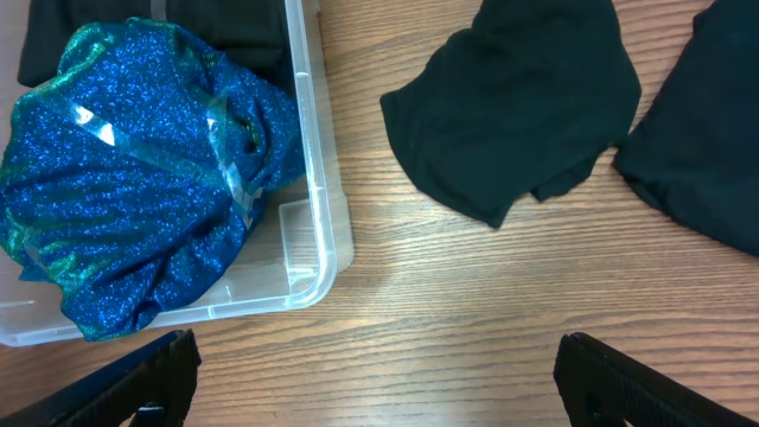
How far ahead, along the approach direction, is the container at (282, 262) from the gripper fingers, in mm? Looks like 259 millimetres.
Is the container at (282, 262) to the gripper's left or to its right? My answer: left.
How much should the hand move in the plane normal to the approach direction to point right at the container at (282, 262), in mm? Go 96 millimetres to the left and 136 millimetres down.
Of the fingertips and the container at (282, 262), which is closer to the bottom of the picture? The fingertips are nearer the bottom of the picture than the container at (282, 262).
